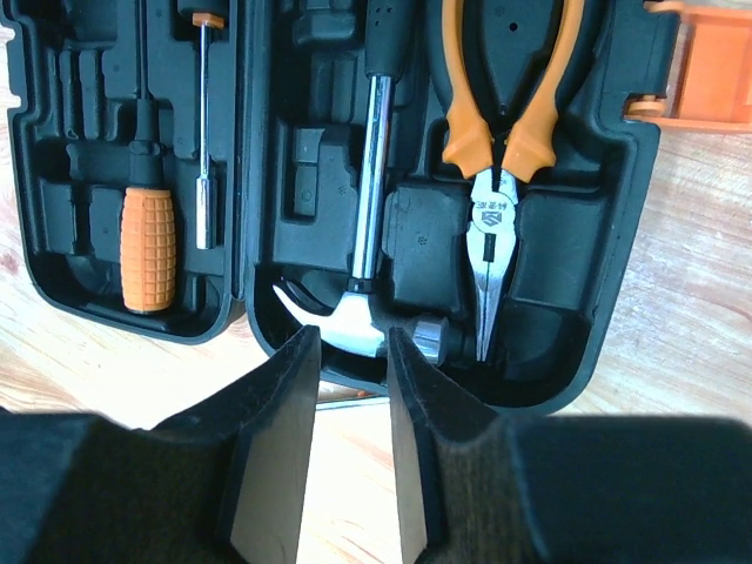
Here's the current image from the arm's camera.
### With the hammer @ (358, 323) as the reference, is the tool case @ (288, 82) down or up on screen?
up

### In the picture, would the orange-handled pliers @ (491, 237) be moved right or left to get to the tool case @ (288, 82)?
left

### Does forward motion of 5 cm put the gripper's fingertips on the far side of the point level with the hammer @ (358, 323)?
yes

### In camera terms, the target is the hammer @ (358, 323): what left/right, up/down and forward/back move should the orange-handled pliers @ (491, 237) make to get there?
left by 5.0 cm, down by 3.3 cm, forward by 0.9 cm

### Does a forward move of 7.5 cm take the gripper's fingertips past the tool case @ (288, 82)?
no

